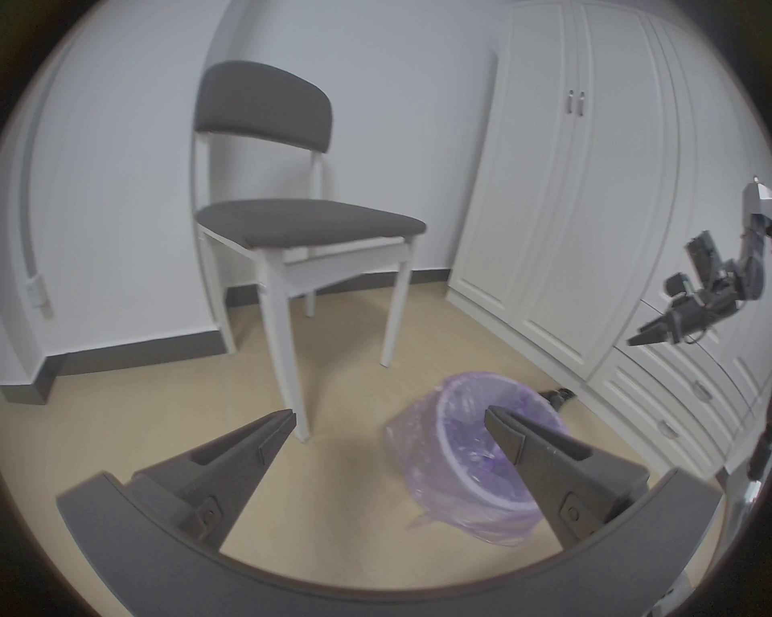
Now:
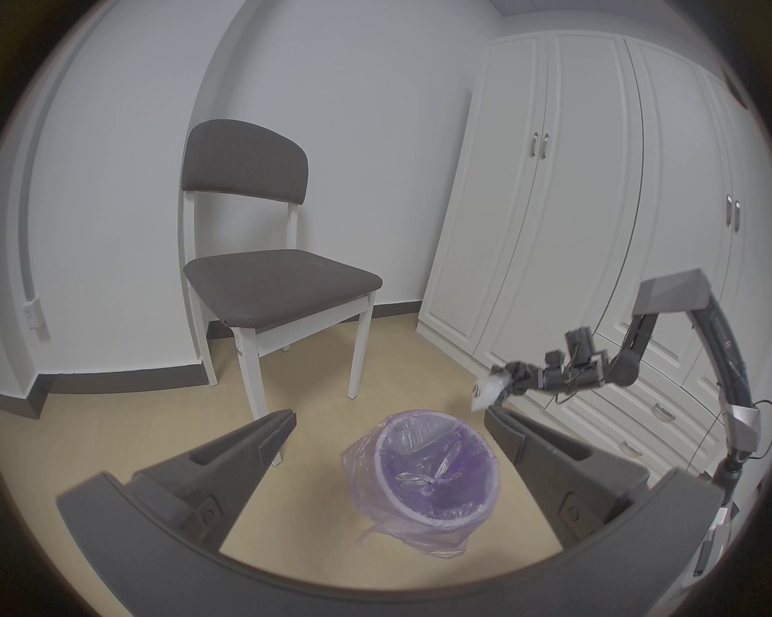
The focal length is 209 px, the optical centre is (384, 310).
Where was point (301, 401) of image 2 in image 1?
[329, 370]
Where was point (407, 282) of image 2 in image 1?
[435, 247]
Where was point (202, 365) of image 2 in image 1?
[219, 332]
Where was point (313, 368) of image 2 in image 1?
[341, 334]
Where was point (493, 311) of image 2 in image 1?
[534, 275]
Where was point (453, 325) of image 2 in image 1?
[488, 291]
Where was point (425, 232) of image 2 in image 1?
[455, 194]
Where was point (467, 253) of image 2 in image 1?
[504, 212]
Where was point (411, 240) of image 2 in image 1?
[441, 202]
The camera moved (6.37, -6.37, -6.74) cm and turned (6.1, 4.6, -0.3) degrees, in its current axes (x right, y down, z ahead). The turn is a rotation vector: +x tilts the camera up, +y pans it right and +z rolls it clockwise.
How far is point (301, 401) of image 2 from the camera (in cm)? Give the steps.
Same point in image 1: (329, 370)
Lens distortion: too large to triangulate
Depth by eye ≈ 62.3 cm
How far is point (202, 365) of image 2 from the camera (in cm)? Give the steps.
Same point in image 1: (219, 332)
Lens distortion: too large to triangulate
Depth by eye ≈ 51.8 cm
